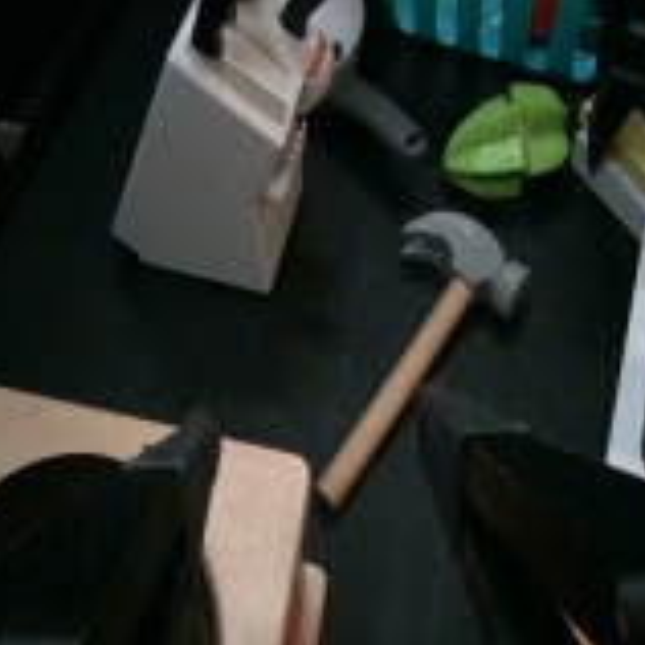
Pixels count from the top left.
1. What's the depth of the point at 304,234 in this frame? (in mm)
376
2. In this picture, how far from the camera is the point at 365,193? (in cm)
38.8
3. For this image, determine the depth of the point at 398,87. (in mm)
424
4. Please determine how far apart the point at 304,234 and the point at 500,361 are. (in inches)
4.8
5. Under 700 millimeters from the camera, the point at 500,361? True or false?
true
